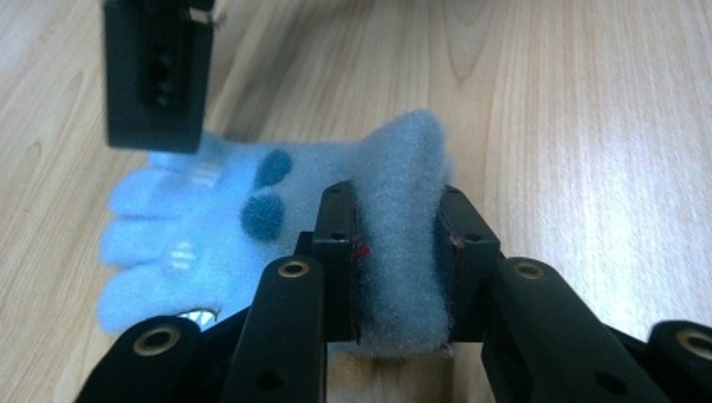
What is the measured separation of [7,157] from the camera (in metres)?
0.202

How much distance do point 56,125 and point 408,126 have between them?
21.1cm

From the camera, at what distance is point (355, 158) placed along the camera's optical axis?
109 millimetres

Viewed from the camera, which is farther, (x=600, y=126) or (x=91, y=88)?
(x=91, y=88)

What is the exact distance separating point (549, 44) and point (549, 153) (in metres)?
0.049

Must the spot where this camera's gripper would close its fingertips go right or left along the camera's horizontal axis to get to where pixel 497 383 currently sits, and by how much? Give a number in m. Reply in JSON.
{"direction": "right", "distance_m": 0.017}

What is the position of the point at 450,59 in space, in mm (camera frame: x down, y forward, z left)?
(-57, 146, -38)

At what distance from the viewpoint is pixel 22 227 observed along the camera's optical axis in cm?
17.3

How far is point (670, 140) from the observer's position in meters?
0.111

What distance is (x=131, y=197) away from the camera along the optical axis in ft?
0.424

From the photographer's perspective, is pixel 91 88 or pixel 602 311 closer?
pixel 602 311

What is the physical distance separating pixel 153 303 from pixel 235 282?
2.9 cm

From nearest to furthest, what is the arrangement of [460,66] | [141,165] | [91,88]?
[460,66] < [141,165] < [91,88]

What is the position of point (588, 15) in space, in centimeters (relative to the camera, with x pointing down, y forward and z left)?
(-7.1, 13.8, -8.9)

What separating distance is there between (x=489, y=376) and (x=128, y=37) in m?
0.113

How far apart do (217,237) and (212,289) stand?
15 millimetres

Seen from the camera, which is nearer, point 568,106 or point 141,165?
point 568,106

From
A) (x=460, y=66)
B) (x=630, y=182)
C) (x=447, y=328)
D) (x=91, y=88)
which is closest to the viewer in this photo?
(x=447, y=328)

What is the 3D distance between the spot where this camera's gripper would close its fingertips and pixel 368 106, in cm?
5.7

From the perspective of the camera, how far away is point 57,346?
13.8 centimetres

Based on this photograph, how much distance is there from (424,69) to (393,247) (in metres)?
0.093

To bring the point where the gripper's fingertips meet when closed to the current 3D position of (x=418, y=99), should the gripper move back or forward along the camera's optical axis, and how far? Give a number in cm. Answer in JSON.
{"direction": "forward", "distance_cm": 2.8}

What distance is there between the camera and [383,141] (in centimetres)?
10.1

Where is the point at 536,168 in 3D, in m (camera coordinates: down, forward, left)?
(-0.011, 0.118, -0.059)

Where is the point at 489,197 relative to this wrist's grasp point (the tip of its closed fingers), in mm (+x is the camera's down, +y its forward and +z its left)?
(-9, 4, -34)

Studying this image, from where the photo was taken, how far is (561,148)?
11.9 cm

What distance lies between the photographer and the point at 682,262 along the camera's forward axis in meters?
0.096
